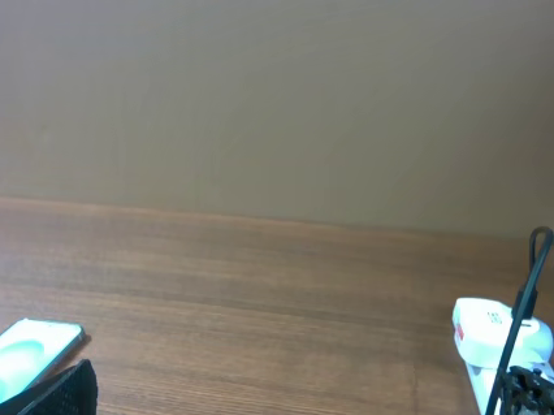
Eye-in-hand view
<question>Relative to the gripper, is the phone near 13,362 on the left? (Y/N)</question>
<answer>Y</answer>
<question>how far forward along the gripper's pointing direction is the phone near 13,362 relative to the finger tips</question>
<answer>20 cm</answer>
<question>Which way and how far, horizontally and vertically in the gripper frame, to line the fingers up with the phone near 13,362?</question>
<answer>left by 24 cm and down by 17 cm</answer>
